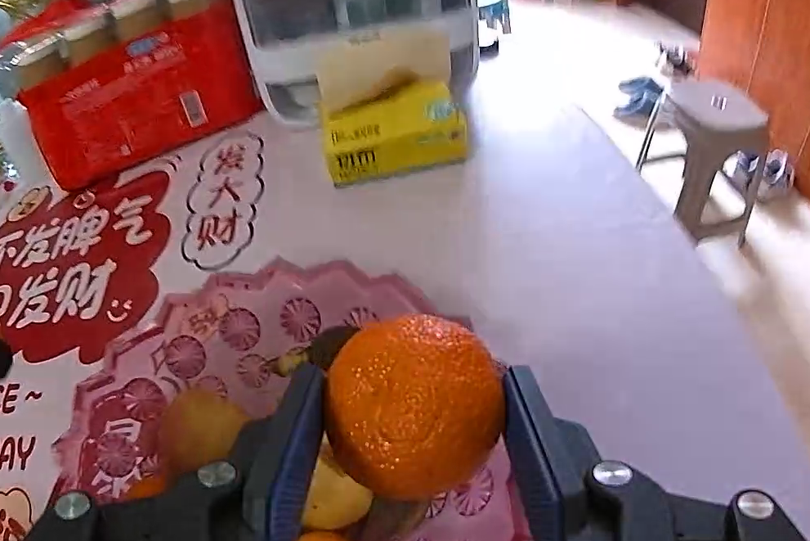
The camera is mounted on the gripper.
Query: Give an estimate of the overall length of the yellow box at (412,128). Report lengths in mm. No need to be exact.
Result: 132
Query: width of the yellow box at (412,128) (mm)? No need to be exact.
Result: 73
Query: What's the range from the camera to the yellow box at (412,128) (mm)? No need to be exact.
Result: 448
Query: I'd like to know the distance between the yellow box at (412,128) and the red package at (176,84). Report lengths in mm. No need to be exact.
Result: 296
